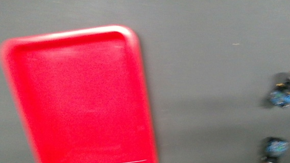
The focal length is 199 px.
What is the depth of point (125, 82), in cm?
43.2
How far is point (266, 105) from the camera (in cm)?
46.1
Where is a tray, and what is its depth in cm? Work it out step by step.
Pixel: (145, 114)
Endpoints: (21, 116), (147, 95)
Size in the image = √((147 − 21)² + (116 − 95)²) = 128 px
True size ≈ 27.4 cm
Depth = focal length × true size / size in the image = 199 × 27.4 / 128 = 42.6 cm
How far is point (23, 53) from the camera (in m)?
0.399
